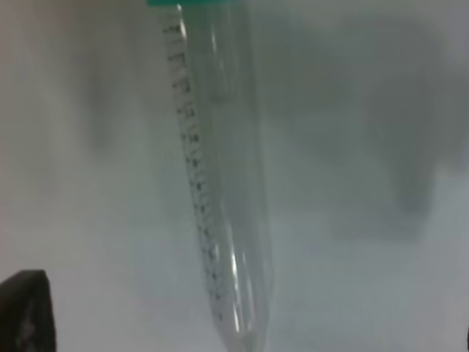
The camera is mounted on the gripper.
The forward offset of the tube at [221, 176] from the gripper's fingertips along the approach axis is 4 centimeters.
